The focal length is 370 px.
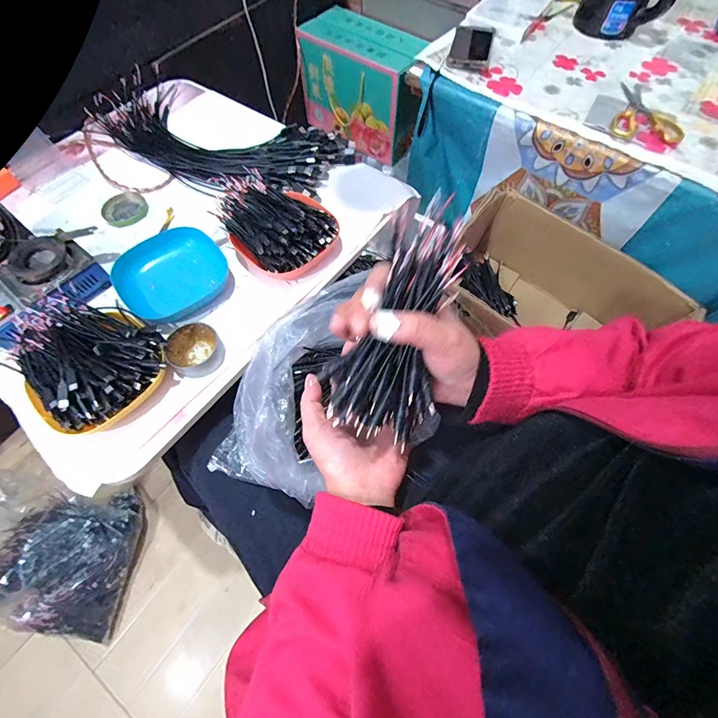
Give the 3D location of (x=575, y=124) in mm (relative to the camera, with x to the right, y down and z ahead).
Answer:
(376, -408, 639)

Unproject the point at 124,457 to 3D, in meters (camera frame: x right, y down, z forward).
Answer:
(-0.263, 0.111, 0.413)

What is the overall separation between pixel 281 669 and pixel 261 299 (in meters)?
0.397

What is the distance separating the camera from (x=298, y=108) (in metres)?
1.070

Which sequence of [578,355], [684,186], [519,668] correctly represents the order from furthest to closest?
[684,186]
[578,355]
[519,668]

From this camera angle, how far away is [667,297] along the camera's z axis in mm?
703

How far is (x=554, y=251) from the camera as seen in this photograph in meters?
0.771

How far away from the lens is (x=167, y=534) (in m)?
0.828

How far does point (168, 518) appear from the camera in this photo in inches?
33.65

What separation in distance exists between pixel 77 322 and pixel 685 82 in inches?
43.70

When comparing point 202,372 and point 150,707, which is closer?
point 202,372

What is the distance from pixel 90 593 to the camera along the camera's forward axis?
74.0 cm

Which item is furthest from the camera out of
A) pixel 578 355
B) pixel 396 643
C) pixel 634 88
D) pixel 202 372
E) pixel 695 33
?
pixel 695 33

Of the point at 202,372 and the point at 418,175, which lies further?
the point at 418,175

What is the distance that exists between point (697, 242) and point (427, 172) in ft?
1.740

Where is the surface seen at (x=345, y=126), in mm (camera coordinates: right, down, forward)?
(-37, -652, 1031)

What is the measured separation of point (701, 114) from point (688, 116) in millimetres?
29

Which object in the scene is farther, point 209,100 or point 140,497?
point 140,497

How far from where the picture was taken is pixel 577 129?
63.5 centimetres

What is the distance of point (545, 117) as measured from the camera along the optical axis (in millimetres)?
653

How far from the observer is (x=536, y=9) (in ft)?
2.591

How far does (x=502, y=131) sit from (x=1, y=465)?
3.953 ft

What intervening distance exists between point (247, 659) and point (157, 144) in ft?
2.468
